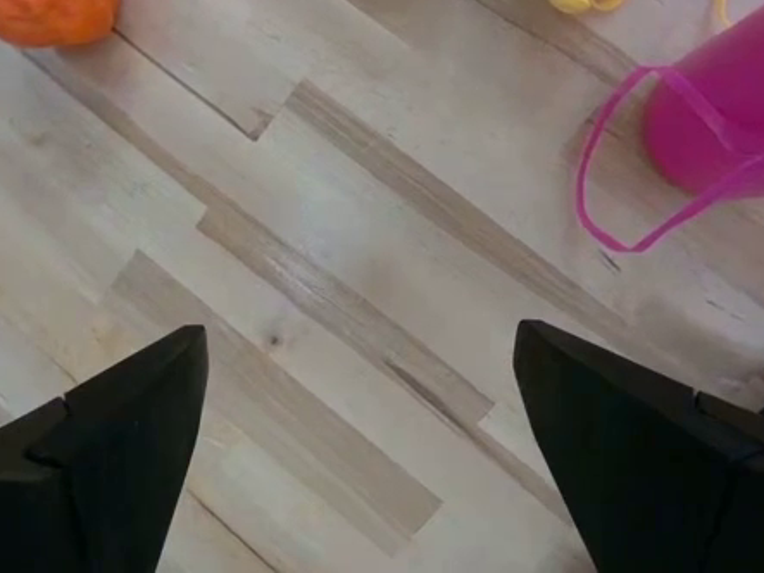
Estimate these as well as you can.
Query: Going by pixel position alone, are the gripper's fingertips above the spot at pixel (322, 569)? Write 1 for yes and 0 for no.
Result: 1
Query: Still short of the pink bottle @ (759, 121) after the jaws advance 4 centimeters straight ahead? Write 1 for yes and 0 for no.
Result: 1
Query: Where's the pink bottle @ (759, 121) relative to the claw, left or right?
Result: right
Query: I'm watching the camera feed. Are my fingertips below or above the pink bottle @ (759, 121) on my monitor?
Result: below
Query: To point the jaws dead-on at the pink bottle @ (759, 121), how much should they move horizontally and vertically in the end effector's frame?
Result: right 12.7 centimeters; up 3.4 centimeters
